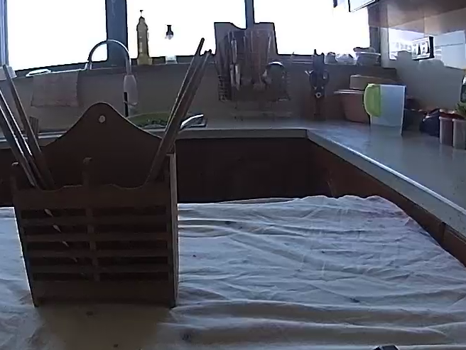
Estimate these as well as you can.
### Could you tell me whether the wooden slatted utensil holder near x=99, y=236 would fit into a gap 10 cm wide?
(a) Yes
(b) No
b

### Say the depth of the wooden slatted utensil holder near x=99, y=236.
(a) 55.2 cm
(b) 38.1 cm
b

